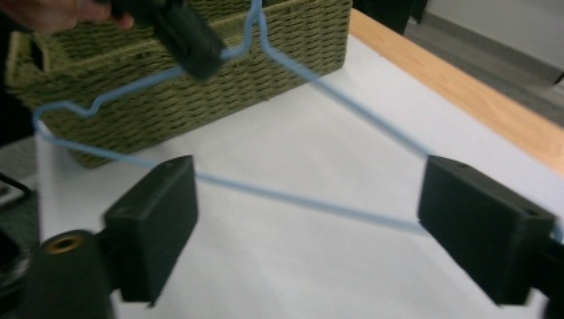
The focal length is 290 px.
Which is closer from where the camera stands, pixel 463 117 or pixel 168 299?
pixel 168 299

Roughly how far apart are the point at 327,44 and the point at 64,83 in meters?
0.31

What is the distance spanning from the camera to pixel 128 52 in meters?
0.28

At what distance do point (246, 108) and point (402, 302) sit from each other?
286 millimetres

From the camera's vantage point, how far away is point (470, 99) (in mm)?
410

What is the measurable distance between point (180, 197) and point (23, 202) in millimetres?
1520

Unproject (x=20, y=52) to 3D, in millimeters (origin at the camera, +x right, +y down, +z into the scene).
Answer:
(-264, -108, 292)

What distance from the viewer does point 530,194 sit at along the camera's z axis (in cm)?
29.6

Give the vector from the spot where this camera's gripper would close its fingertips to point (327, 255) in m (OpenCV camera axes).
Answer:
(0.034, 0.084, 0.157)

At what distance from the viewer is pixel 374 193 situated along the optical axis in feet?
1.01

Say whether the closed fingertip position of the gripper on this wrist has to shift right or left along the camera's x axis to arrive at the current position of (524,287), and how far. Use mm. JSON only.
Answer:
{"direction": "right", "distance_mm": 48}

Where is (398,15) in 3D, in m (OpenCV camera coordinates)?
(0.551, -0.679, 1.355)

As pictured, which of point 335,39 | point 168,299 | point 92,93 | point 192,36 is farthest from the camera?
point 335,39

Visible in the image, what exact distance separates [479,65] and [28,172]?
225.2cm

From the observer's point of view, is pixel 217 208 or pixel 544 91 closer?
pixel 217 208

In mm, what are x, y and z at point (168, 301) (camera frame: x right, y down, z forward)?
(-99, 124, 251)

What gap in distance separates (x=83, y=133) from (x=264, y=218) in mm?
215

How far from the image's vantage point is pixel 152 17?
15.8 centimetres

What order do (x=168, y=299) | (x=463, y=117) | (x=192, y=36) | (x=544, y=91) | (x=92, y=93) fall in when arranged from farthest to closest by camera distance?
(x=544, y=91) → (x=463, y=117) → (x=92, y=93) → (x=168, y=299) → (x=192, y=36)

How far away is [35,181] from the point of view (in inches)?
47.66

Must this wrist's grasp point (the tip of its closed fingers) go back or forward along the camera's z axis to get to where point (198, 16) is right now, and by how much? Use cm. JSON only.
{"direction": "forward", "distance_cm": 5.3}

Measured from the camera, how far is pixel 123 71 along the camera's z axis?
0.29m

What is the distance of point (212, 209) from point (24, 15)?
20.8 cm

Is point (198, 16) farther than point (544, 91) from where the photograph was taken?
No

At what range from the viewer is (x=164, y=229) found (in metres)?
0.07

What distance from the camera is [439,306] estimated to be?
0.24 m

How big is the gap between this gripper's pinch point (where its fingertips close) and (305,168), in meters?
0.22
